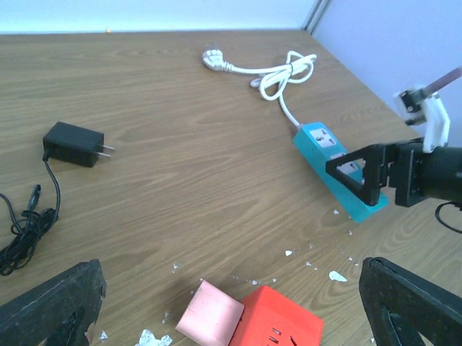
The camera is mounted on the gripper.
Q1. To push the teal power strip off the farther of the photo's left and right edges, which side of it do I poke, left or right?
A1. right

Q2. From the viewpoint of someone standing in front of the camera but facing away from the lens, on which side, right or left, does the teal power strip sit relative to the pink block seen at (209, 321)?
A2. right

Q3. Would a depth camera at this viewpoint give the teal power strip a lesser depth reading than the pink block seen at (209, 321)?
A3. no

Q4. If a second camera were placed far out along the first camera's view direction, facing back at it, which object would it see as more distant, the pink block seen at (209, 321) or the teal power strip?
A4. the pink block

